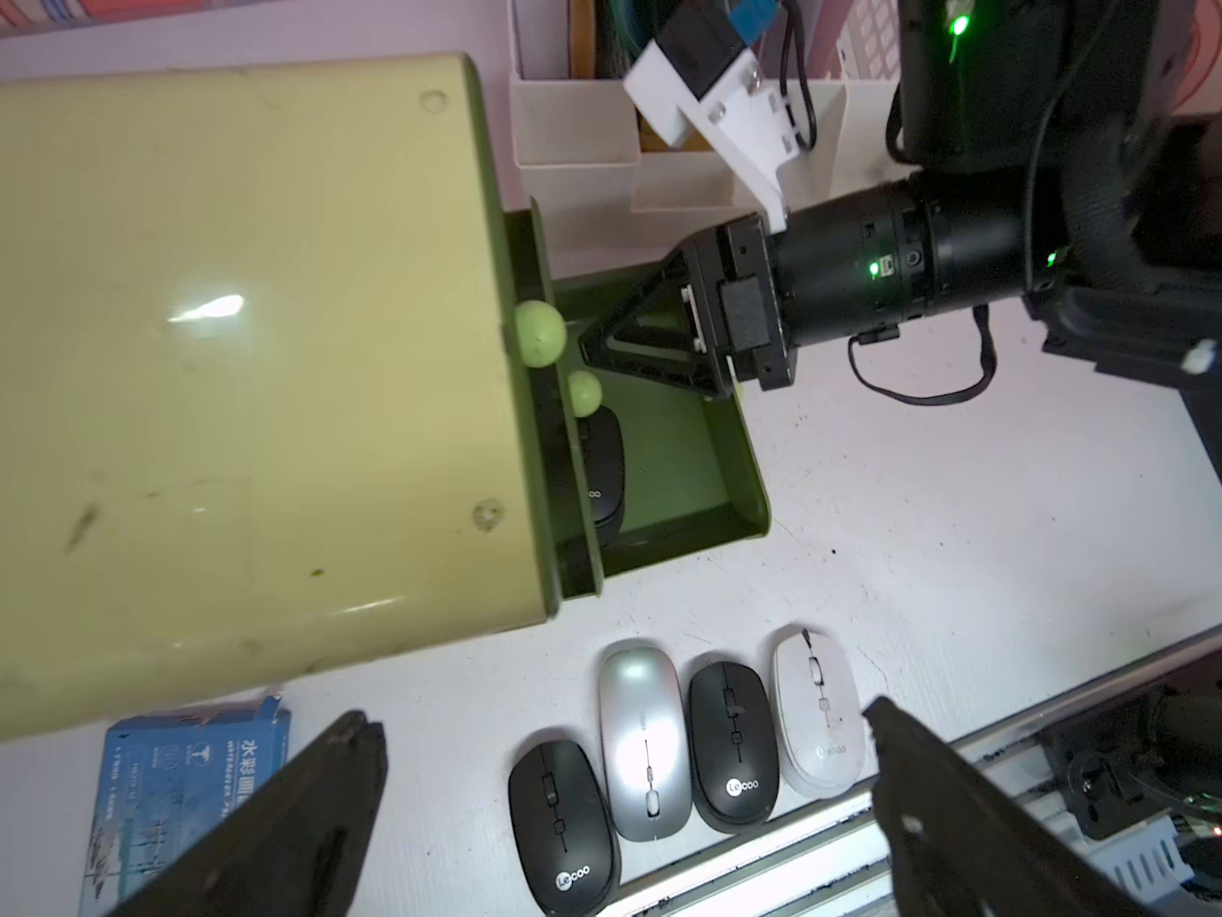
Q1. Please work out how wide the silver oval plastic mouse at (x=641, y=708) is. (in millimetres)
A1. 55 millimetres

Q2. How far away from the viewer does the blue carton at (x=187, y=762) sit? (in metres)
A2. 0.310 metres

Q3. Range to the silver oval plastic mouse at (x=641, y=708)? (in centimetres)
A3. 33.9 centimetres

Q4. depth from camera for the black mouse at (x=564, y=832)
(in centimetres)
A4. 31.3 centimetres

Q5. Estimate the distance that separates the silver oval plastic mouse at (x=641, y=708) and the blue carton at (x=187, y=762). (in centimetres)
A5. 27.9 centimetres

